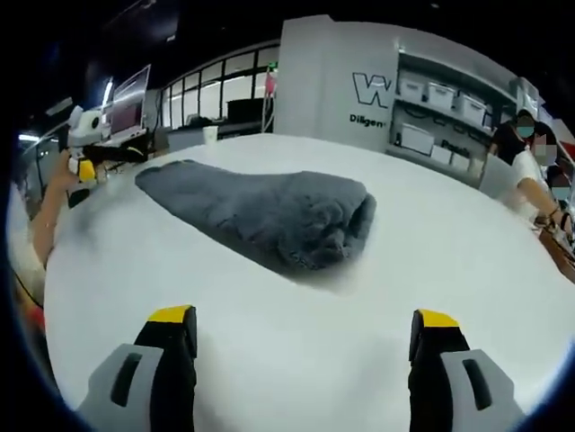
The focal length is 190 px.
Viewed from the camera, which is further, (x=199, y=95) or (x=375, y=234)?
(x=199, y=95)

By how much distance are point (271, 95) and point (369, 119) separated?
4.612ft

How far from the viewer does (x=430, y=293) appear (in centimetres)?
15.0

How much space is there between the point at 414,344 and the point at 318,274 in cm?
11.0

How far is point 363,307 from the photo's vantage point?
0.14 meters

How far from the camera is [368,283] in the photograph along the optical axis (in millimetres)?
164

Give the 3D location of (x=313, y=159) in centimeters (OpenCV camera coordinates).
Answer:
(4.5, -19.4, 54.3)

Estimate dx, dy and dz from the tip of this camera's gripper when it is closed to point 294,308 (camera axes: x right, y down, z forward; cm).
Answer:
(-1.4, 1.0, 1.3)

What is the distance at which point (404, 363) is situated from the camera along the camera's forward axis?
0.10 metres

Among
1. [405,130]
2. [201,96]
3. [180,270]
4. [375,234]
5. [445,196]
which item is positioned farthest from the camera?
[201,96]

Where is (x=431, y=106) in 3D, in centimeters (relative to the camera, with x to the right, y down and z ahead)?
(129.6, -114.7, 123.1)

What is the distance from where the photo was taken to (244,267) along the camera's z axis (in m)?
0.17

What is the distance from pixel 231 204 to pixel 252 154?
0.40 meters

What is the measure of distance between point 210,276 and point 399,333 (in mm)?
172

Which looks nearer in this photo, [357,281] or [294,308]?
[294,308]

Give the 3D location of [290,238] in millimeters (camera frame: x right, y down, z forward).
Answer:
(-7, 13, 173)

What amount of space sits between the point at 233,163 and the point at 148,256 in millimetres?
369

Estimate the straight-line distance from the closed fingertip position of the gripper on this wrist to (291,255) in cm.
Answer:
5.0

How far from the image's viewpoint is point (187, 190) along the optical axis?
0.997 ft

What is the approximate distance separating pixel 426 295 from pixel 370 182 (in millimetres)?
322

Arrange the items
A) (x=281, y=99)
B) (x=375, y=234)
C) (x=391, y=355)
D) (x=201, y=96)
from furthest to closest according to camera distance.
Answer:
1. (x=201, y=96)
2. (x=281, y=99)
3. (x=375, y=234)
4. (x=391, y=355)

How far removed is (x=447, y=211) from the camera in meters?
0.33

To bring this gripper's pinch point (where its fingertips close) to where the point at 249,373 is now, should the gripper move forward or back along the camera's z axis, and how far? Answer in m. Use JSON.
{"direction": "back", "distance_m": 0.036}

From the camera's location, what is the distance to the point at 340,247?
154 millimetres

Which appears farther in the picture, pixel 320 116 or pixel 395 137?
pixel 320 116

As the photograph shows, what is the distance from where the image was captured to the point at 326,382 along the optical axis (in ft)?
0.29

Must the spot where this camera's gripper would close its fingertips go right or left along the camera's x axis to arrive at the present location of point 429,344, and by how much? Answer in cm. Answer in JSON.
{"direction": "right", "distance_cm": 4.9}
